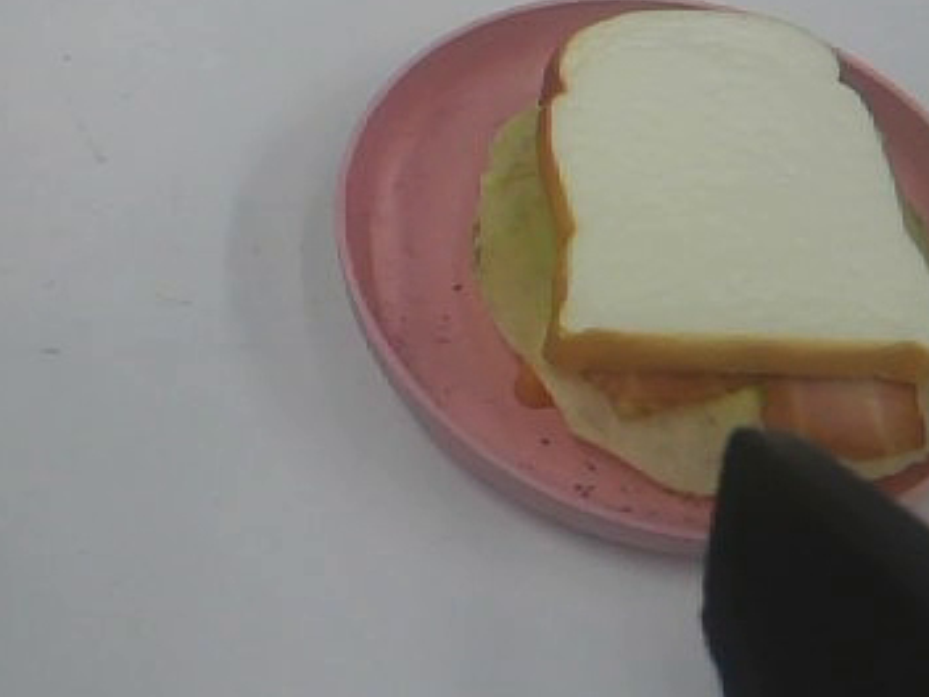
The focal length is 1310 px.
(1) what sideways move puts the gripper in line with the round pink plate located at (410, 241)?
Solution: right: 3 cm
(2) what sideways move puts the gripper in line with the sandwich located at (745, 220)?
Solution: right: 13 cm
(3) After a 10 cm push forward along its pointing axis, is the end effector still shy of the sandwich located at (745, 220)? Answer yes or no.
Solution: yes
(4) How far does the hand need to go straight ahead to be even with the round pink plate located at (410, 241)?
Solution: 30 cm
